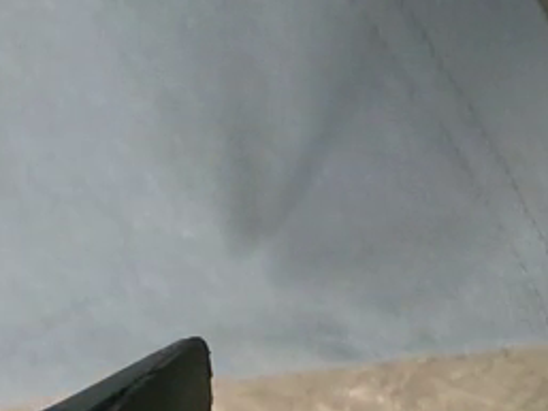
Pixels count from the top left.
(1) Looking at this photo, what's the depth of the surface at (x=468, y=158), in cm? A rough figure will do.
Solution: 13 cm
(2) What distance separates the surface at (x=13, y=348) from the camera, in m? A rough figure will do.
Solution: 0.22 m
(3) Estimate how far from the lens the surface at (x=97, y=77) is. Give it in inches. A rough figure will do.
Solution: 6 in
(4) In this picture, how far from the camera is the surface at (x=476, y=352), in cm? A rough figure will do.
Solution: 17 cm
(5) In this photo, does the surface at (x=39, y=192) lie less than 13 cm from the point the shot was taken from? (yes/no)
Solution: no
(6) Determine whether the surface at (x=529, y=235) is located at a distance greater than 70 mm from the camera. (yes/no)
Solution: yes
